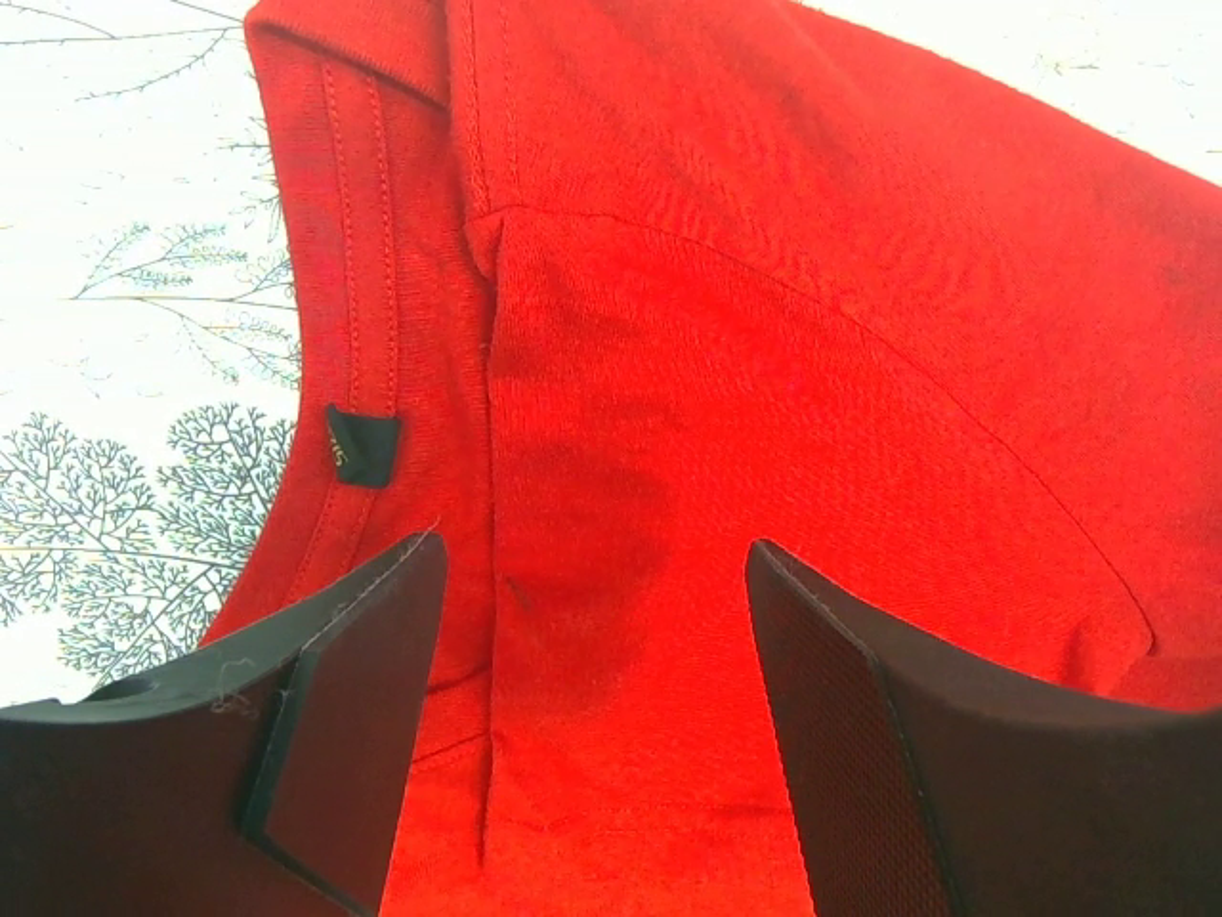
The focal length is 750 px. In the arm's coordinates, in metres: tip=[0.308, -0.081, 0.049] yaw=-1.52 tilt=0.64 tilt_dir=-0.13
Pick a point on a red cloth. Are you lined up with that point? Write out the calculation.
Red cloth: at (694, 277)
Spot straight below the gripper: (574, 509)
Error right in the image ≈ 0.028 m
Error up in the image ≈ 0.054 m
Image right, in the arm's axes = (cos(yaw), sin(yaw)) = (cos(-1.52), sin(-1.52)) = (0.051, -0.999)
Image up, in the arm's axes = (-sin(yaw), cos(yaw)) = (0.999, 0.051)
Move = error right · image right + error up · image up = 0.028 · (0.051, -0.999) + 0.054 · (0.999, 0.051) = (0.055, -0.025) m
New position = tip + move = (0.308, -0.081) + (0.055, -0.025) = (0.363, -0.106) m
Length of the move = √(0.055² + (-0.025)²) = 0.060 m
Lined up (within 0.02 m)? 0.060 ≥ 0.02, so no
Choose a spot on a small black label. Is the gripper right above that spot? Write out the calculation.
Small black label: at (363, 440)
Spot straight below the gripper: (574, 509)
Error right in the image ≈ -0.047 m
Error up in the image ≈ 0.017 m
Image right, in the arm's axes = (cos(yaw), sin(yaw)) = (cos(-1.52), sin(-1.52)) = (0.051, -0.999)
Image up, in the arm's axes = (-sin(yaw), cos(yaw)) = (0.999, 0.051)
Move = error right · image right + error up · image up = -0.047 · (0.051, -0.999) + 0.017 · (0.999, 0.051) = (0.015, 0.048) m
New position = tip + move = (0.308, -0.081) + (0.015, 0.048) = (0.323, -0.033) m
Length of the move = √(0.015² + 0.048²) = 0.050 m
Lined up (within 0.02 m)? 0.050 ≥ 0.02, so no
